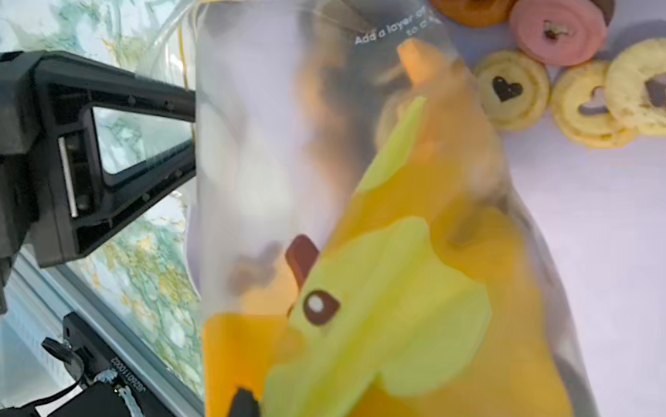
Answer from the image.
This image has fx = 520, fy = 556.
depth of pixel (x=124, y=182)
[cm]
Pixel (x=124, y=182) has a depth from the camera of 20.0 centimeters.
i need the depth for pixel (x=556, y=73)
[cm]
In this image, the depth of pixel (x=556, y=73) is roughly 20.8 centimeters.
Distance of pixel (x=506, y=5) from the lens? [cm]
In camera coordinates, pixel (x=506, y=5) has a depth of 19.8 centimeters.
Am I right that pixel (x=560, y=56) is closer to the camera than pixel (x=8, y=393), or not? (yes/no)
yes
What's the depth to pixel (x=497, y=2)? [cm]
The z-distance from the camera to pixel (x=497, y=2) is 19.8 centimeters.
